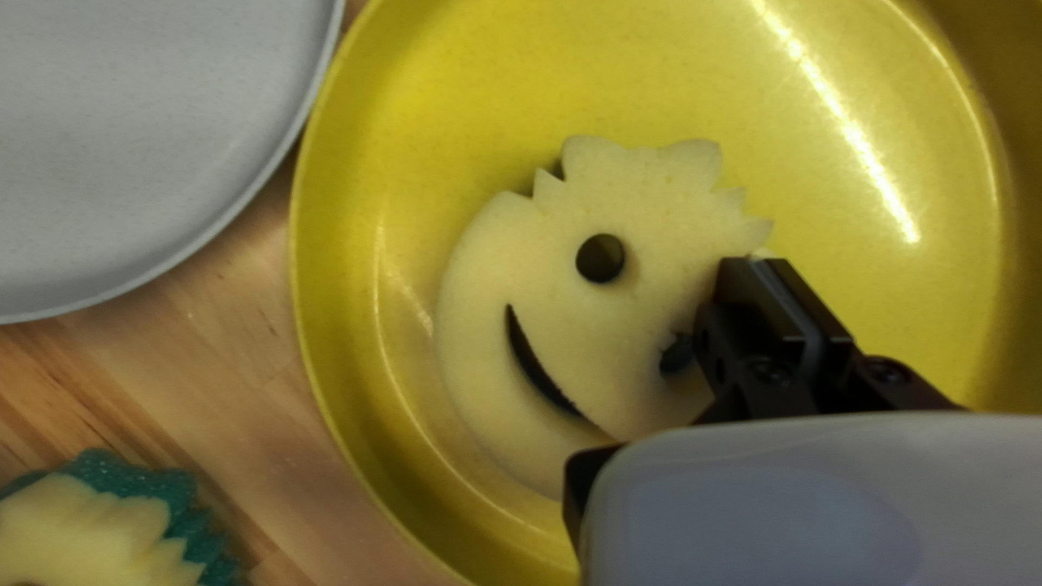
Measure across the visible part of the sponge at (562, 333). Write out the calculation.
True span: about 9.8 cm
Endpoints: (459, 415), (742, 190)
Span in the image = sqrt((742 - 459)^2 + (415 - 190)^2) = 362 px
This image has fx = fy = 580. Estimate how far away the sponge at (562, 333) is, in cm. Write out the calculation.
Distance = focal length * true span / span in the image = 580 * 9.8 / 362 = 15.7 cm
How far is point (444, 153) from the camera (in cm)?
18.8
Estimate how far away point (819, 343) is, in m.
0.12
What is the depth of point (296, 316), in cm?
17.4
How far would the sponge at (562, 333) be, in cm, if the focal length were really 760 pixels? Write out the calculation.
Distance = focal length * true span / span in the image = 760 * 9.8 / 362 = 20.6 cm
